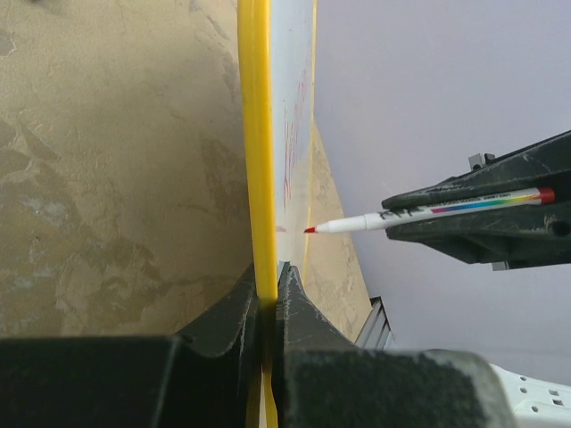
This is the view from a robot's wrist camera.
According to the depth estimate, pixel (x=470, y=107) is 59 cm from the camera.
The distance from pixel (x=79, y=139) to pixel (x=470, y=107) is 60 cm.
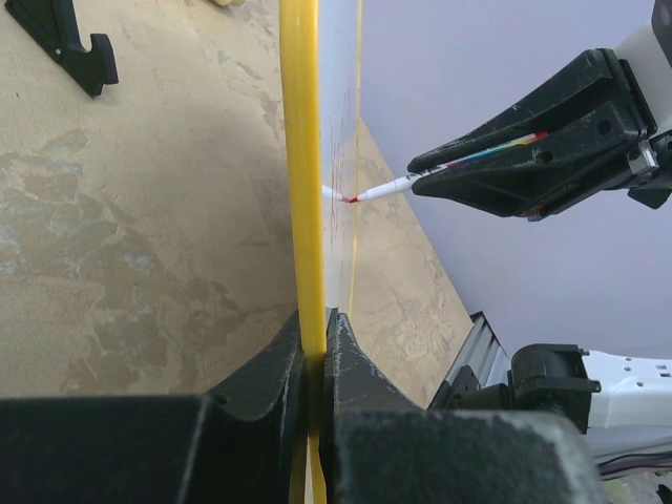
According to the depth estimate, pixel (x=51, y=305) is 21 cm from the camera.
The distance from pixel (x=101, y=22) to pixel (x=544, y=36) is 59 cm.
